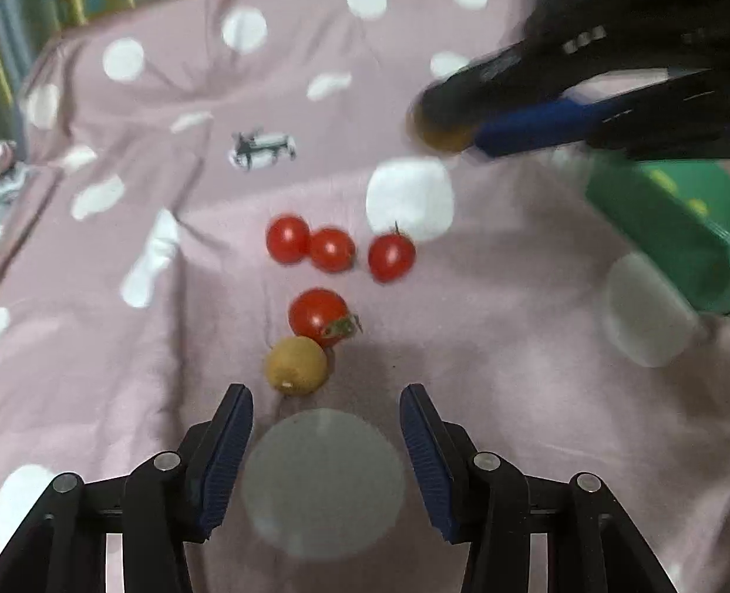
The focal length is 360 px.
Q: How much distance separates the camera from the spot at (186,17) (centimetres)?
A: 35.7
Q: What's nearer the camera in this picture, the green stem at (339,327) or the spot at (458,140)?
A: spot at (458,140)
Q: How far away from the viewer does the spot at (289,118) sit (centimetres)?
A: 37.9
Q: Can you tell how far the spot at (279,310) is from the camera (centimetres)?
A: 19.6
